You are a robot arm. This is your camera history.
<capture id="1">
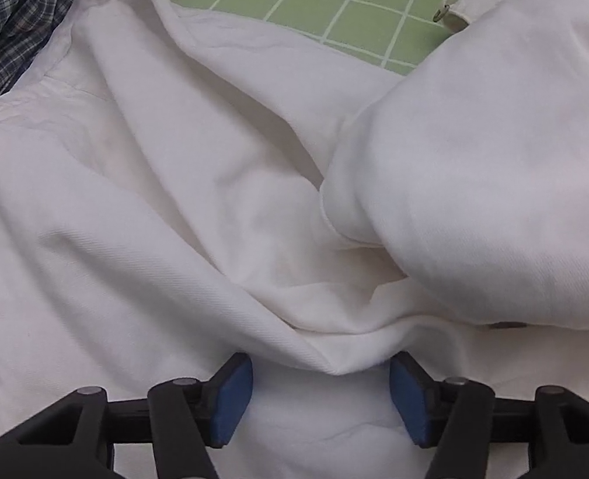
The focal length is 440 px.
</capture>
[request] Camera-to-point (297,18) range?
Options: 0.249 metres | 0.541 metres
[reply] 0.249 metres
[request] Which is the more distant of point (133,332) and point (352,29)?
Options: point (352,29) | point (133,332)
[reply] point (352,29)
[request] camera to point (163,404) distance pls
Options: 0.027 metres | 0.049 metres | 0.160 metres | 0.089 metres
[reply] 0.089 metres
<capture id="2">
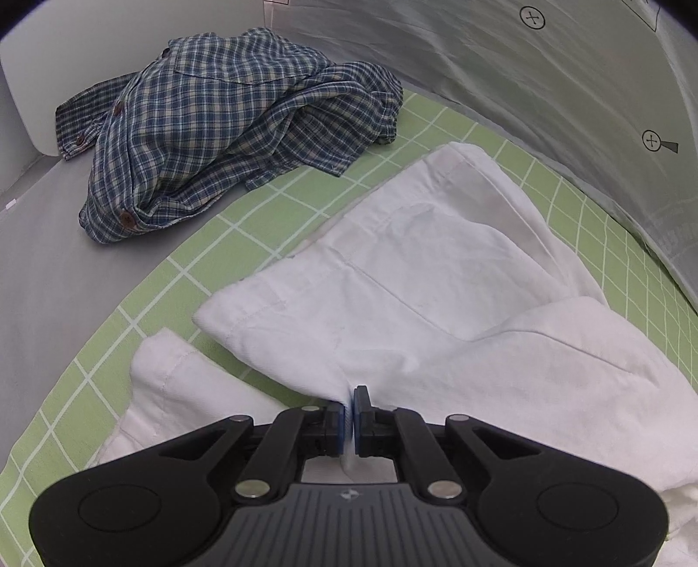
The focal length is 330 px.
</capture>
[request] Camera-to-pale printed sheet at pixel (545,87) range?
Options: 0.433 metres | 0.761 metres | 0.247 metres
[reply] 0.247 metres
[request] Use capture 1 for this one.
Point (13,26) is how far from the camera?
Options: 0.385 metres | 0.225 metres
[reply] 0.225 metres
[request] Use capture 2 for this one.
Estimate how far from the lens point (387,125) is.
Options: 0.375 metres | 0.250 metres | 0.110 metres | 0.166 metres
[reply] 0.250 metres
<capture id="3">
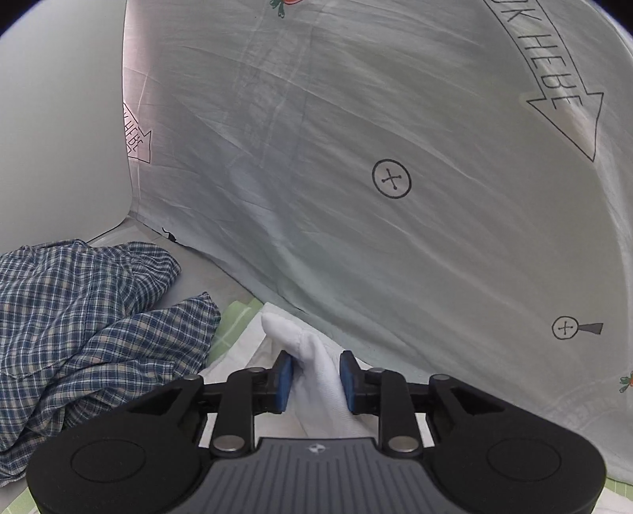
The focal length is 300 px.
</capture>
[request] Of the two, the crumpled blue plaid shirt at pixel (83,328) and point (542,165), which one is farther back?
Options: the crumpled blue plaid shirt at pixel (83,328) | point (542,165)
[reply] the crumpled blue plaid shirt at pixel (83,328)
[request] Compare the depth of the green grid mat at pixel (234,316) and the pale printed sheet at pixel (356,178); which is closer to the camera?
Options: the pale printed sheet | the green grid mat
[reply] the pale printed sheet
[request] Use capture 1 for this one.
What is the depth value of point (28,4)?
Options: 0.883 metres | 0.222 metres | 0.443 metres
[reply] 0.222 metres
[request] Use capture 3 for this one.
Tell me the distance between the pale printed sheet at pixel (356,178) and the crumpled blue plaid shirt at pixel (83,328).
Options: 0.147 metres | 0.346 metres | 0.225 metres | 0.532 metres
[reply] 0.225 metres
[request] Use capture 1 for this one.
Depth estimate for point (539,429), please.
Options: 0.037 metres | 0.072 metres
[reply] 0.072 metres
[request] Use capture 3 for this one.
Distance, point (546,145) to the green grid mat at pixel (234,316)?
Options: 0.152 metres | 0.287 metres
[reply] 0.287 metres
